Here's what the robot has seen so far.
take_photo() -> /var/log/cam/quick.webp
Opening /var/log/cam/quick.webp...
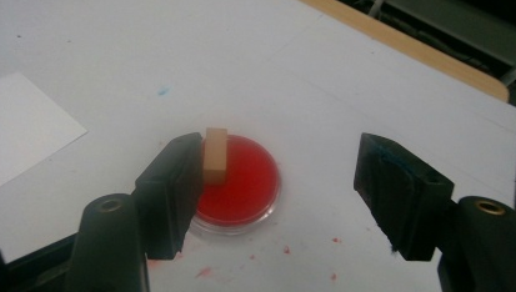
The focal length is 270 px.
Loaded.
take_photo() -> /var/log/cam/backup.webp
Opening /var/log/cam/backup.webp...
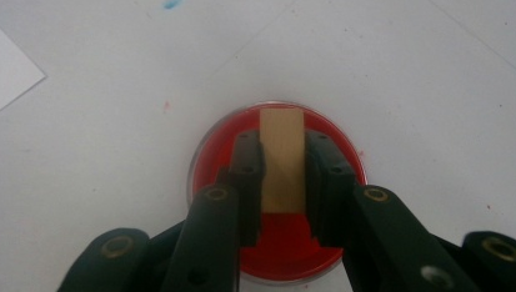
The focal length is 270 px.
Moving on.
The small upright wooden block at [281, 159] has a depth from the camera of ninety-four millimetres.
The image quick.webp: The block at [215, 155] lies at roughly one hundred eighty-three millimetres from the camera.
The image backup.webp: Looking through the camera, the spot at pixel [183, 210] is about one hundred twenty-three millimetres away.
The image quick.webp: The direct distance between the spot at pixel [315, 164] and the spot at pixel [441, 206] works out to one hundred sixty-nine millimetres.
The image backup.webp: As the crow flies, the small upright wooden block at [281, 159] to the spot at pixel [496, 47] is one hundred seventy-one millimetres.
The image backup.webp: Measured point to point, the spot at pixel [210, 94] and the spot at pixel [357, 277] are one hundred four millimetres apart.
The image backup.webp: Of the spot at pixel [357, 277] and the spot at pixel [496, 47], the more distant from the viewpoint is the spot at pixel [496, 47].
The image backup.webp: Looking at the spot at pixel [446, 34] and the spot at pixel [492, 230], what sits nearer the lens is the spot at pixel [492, 230].
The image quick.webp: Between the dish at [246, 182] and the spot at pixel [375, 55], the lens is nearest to the dish at [246, 182].
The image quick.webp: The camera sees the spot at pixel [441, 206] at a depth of seventy millimetres.
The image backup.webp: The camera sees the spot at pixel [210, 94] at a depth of one hundred thirty-seven millimetres.
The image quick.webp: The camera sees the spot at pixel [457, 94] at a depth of three hundred thirty-five millimetres.
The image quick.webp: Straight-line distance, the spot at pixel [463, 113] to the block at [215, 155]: three hundred four millimetres.
